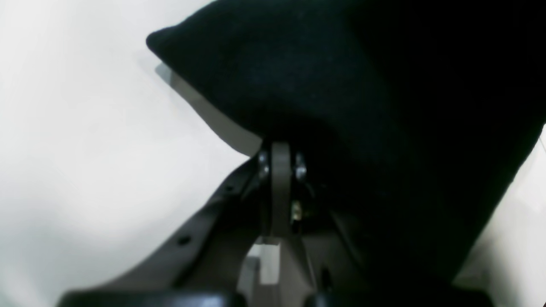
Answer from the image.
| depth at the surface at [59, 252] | 11 centimeters |
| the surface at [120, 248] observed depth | 11 centimeters |
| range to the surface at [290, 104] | 12 centimeters |
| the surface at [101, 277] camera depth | 11 centimeters |
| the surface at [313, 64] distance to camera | 12 centimeters |
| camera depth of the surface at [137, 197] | 11 centimeters |
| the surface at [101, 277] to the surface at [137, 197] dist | 4 centimeters |
